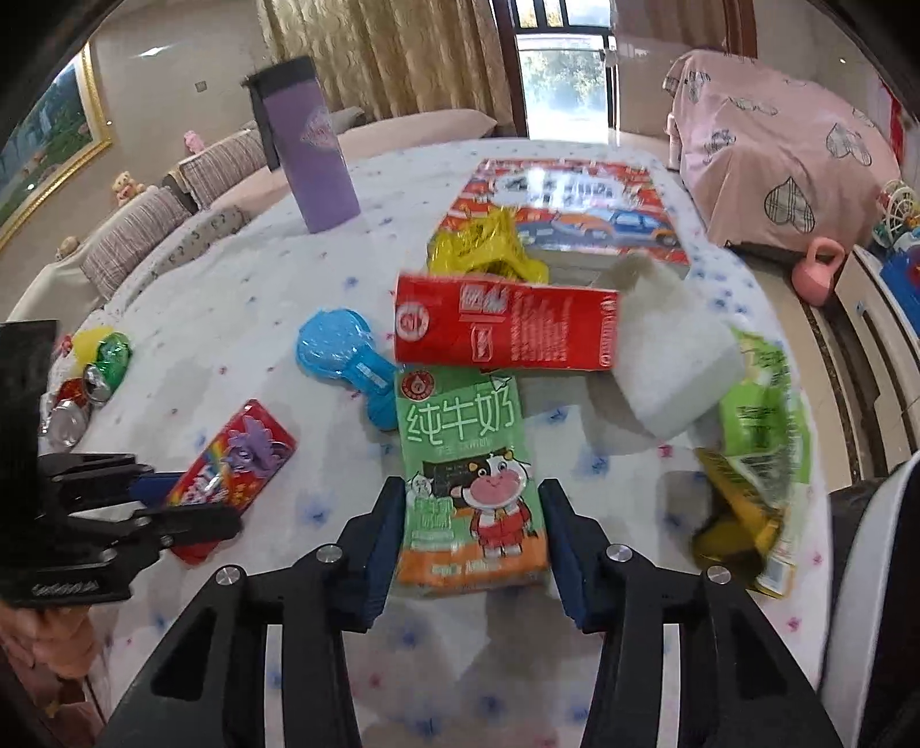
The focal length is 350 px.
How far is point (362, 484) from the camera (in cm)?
14.6
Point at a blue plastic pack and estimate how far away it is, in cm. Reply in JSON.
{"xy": [340, 351], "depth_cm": 18.3}
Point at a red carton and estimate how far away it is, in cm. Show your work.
Pixel: (506, 331)
Edges: (502, 368), (508, 280)
Apparent size = sqrt((508 - 502)**2 + (368 - 280)**2) = 88 px
Real size ~ 3.0 cm
Distance = focal length * real size / apparent size = 350 * 3.0 / 88 = 11.9 cm
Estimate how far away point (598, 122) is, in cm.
240.8
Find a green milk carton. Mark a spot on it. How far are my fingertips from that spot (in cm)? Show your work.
Where the fingertips would meet: pixel (470, 492), depth ~ 12.9 cm
Green milk carton: pixel (460, 437), depth ~ 11.6 cm
Ahead = object depth - fingertip depth = 11.6 - 12.9 = -1.3 cm
Right of the fingertips ~ -0.4 cm
Down from the fingertips ~ -2.3 cm
Distance = sqrt(ahead**2 + right**2 + down**2) = sqrt((-1.3)**2 + (-0.4)**2 + (-2.3)**2) = 2.7 cm
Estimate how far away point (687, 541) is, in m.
0.108
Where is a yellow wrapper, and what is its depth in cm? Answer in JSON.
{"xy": [483, 247], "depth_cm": 15.7}
